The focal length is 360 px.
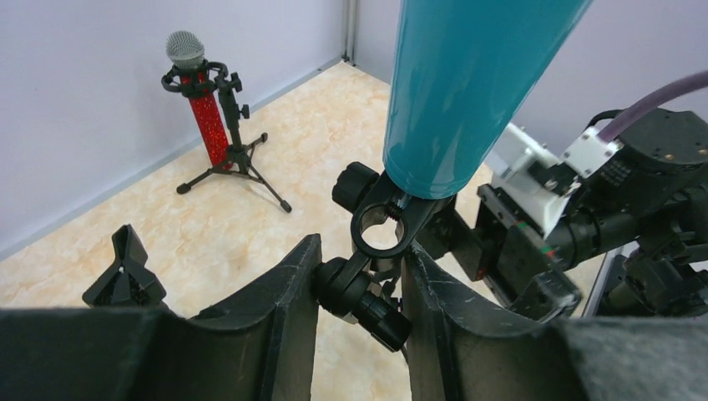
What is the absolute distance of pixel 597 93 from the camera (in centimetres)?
66.8

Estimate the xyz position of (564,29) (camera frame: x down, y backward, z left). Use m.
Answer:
(-0.031, -0.065, -0.037)

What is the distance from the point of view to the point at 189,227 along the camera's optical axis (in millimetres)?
580

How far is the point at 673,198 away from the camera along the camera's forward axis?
26.0 cm

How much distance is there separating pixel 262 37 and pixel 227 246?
1.438ft

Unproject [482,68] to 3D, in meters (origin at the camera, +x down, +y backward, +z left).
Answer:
(-0.026, -0.070, -0.024)

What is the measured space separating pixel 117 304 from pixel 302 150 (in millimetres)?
478

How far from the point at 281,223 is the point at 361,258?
0.50 metres

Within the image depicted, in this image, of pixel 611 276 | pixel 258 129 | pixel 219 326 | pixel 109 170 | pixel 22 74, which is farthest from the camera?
pixel 258 129

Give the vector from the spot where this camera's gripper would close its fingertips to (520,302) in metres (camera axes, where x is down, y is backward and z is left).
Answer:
(0.044, -0.074, -0.100)

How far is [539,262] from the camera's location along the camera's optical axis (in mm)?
224

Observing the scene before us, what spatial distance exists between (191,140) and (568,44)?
28.98 inches

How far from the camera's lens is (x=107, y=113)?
1.862 ft

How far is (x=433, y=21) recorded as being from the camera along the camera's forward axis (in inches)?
2.65

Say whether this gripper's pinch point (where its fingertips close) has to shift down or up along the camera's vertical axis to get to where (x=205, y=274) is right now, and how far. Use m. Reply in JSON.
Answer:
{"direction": "down", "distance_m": 0.089}

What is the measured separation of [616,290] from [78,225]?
816mm

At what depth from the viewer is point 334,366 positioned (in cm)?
46.4

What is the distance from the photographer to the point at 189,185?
24.27 inches

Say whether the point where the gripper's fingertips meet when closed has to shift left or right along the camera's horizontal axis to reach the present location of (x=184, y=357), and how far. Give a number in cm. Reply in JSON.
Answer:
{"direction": "left", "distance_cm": 2.1}

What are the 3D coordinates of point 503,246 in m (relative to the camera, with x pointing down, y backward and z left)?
(0.032, -0.255, -0.102)

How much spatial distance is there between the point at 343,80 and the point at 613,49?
54.1 centimetres

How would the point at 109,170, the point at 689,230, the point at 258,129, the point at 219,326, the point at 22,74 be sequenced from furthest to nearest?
the point at 258,129 → the point at 109,170 → the point at 22,74 → the point at 689,230 → the point at 219,326

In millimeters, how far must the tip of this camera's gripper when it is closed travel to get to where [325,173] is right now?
534

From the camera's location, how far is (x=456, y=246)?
1.046 feet

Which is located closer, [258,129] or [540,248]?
[540,248]

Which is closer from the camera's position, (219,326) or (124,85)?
(219,326)

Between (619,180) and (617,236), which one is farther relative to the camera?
(617,236)
